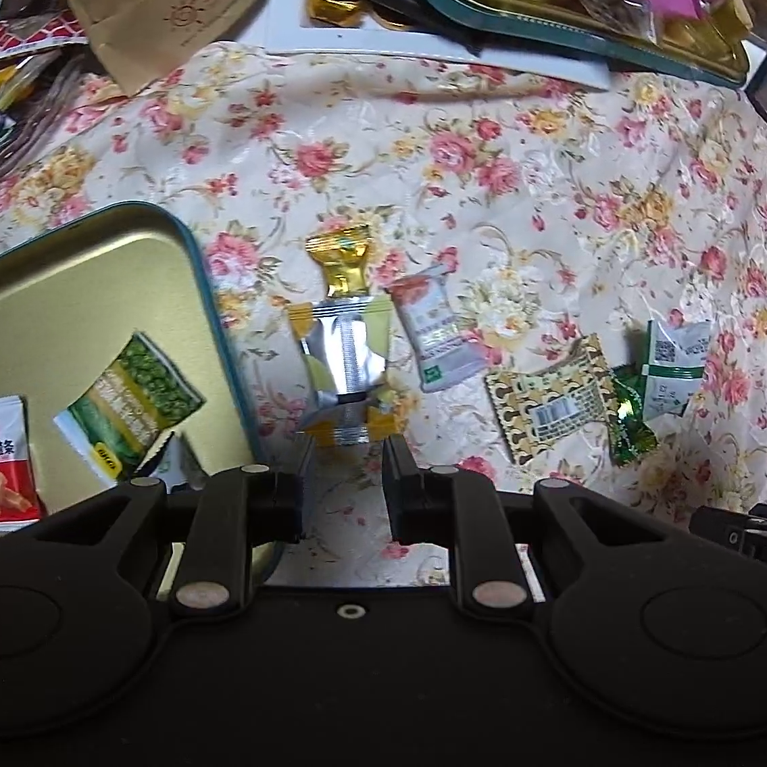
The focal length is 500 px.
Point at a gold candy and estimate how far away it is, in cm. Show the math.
Pixel: (342, 261)
Opposite edges: (335, 229), (348, 298)
Size in the image = √((348 − 335)² + (298 − 229)²) = 70 px
True size ≈ 3.7 cm
Distance from the camera = focal length × true size / size in the image = 500 × 3.7 / 70 = 26.4 cm
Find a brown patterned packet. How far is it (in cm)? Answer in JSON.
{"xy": [548, 406], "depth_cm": 24.4}
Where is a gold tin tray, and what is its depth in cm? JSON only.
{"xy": [11, 288], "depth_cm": 24.3}
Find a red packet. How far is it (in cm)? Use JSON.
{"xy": [1, 463], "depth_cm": 22.0}
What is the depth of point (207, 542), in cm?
7.2
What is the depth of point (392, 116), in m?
0.27
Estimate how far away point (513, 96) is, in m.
0.28
